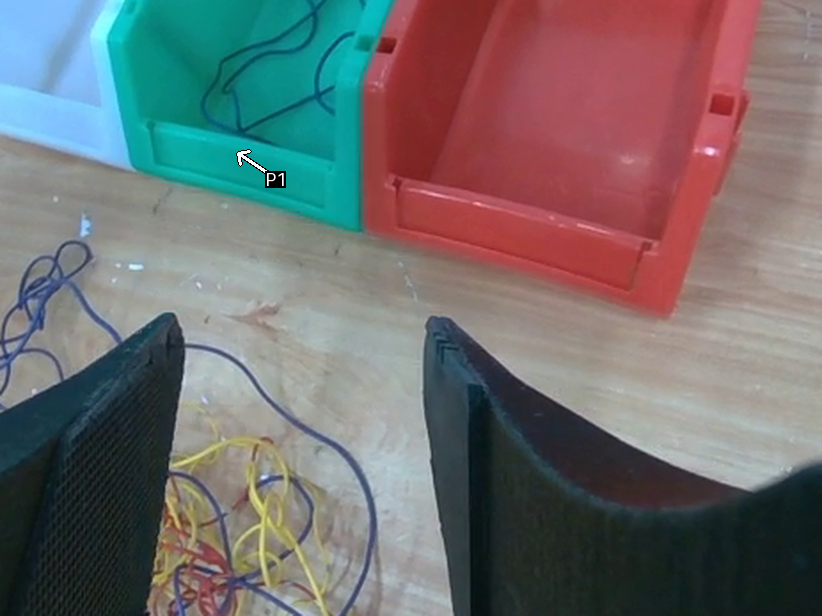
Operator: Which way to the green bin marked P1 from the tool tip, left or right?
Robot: Should be left.
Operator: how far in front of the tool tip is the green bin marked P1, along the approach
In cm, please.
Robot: The green bin marked P1: 15.6 centimetres.
